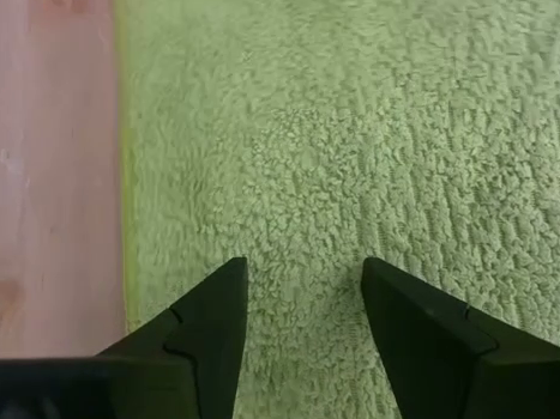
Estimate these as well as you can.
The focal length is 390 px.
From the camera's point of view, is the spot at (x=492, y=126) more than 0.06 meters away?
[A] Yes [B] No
A

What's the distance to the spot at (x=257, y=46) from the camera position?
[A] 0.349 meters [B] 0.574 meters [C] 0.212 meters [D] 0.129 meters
D

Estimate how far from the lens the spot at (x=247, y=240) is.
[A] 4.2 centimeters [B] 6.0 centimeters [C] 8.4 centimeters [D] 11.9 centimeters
D

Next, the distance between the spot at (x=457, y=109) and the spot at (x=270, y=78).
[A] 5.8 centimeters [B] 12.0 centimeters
A

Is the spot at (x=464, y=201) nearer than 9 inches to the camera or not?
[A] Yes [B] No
A

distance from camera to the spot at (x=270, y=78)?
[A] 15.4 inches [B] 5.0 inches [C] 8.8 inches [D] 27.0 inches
B

